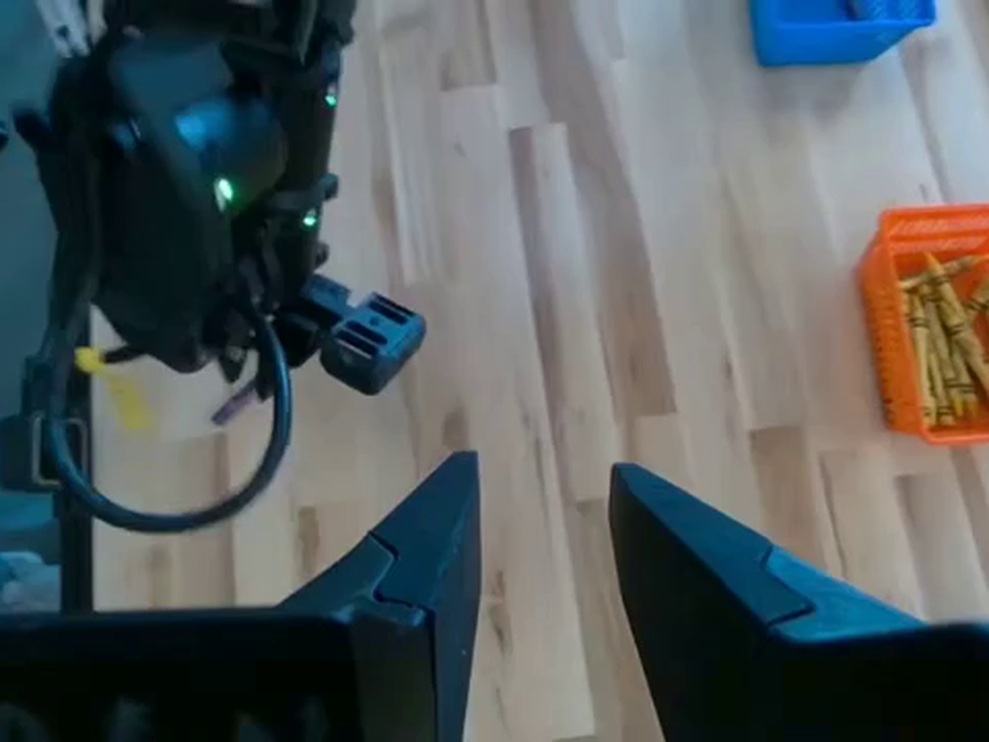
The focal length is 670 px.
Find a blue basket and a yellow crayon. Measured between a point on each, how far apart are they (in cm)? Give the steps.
Blue basket: pixel (812, 31), depth: about 46.8 cm
Yellow crayon: pixel (955, 322), depth: about 44.7 cm
Gap across the image: about 22.4 cm
Depth gap = 46.8 - 44.7 = 2.1 cm
Total distance = sqrt(gap across the image^2 + depth gap^2) = sqrt(22.4^2 + 2.1^2) = 22.5 cm
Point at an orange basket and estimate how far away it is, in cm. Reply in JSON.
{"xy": [950, 233], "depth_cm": 44.3}
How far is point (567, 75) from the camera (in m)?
0.513
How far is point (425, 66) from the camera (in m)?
0.516
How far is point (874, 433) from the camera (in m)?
0.453
